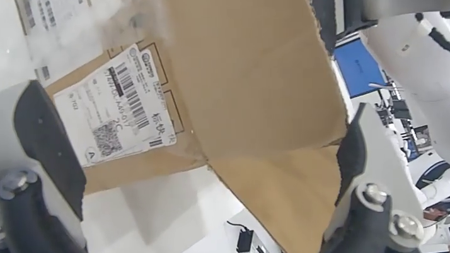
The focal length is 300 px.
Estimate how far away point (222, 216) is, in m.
0.49
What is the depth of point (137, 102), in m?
0.23
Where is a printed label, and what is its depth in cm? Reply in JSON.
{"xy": [113, 115], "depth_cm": 25.0}
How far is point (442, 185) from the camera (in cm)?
151.8
